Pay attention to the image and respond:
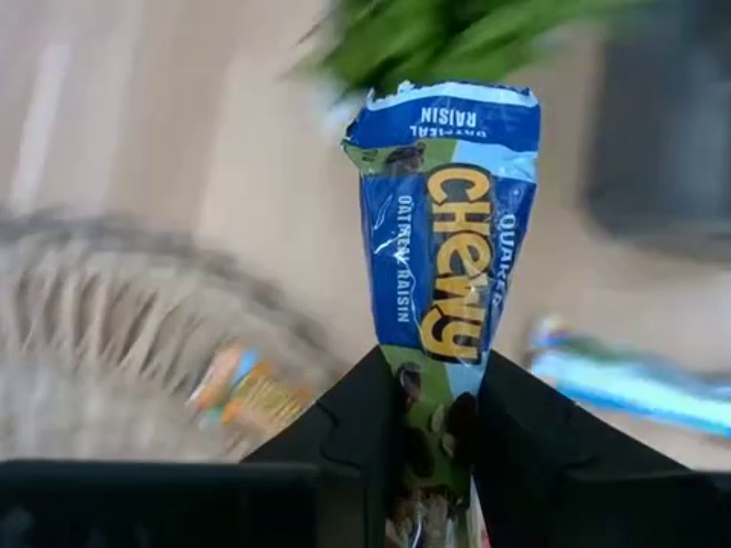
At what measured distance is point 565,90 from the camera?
0.279m

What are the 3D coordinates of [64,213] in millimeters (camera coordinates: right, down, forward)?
(-147, -29, 240)

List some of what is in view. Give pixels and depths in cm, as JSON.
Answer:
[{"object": "blue Chewy bar", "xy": [440, 229], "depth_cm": 7.8}]

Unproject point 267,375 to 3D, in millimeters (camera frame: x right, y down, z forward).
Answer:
(-48, 49, 239)

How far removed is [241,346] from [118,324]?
0.059 metres

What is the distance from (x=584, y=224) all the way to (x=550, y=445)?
0.236 m

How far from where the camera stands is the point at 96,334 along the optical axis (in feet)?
0.763

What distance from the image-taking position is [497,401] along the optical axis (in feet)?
0.250

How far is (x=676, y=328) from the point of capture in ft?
0.883

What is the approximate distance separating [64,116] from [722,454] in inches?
15.34

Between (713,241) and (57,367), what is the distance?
1.121 feet

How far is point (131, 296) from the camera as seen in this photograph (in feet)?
0.778

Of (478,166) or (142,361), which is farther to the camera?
(142,361)

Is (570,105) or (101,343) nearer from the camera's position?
(101,343)

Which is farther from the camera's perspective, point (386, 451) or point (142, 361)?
point (142, 361)

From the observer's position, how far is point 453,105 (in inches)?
3.11

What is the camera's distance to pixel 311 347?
244 millimetres

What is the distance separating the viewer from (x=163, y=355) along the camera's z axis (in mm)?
235
